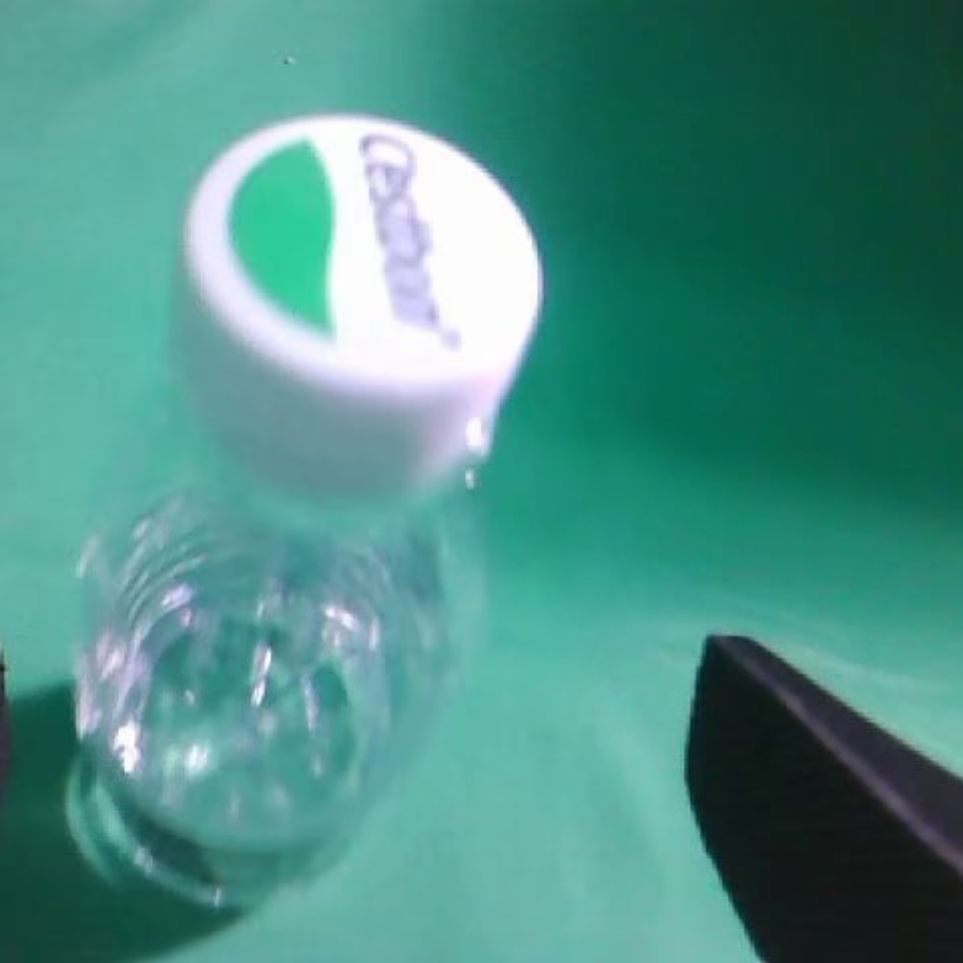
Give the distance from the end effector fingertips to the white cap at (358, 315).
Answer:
6.1 centimetres
